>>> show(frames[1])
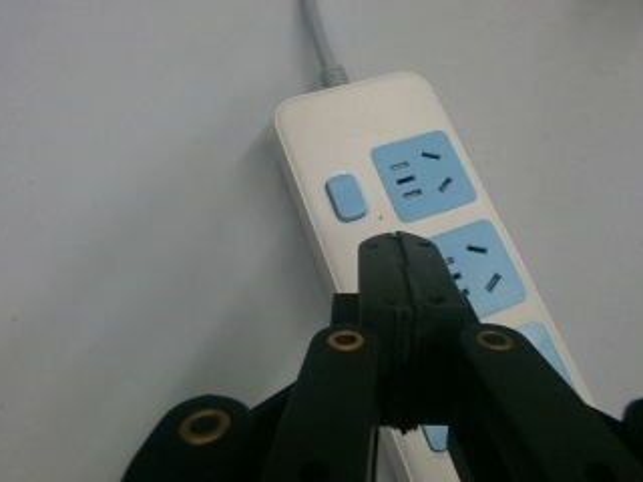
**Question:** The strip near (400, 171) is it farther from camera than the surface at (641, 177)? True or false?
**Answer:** False

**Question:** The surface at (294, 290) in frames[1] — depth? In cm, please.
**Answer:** About 18 centimeters

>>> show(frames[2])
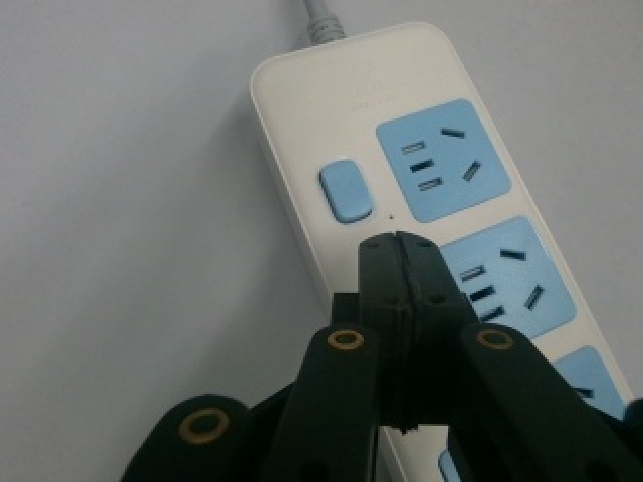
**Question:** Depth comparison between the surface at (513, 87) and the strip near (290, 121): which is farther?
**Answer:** The surface at (513, 87)

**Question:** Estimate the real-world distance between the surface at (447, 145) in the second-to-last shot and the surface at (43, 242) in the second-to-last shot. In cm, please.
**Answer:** About 17 centimeters

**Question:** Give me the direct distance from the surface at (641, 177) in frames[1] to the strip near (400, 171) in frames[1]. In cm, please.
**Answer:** About 14 centimeters

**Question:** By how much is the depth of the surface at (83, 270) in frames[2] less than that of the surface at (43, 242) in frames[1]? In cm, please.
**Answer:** 4 centimeters

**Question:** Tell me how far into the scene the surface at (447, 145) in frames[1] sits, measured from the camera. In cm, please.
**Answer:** About 18 centimeters

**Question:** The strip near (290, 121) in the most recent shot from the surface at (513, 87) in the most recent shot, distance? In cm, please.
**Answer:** About 10 centimeters

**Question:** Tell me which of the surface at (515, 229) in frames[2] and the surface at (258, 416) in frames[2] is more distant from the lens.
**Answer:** The surface at (515, 229) in frames[2]

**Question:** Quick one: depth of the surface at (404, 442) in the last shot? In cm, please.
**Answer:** About 11 centimeters

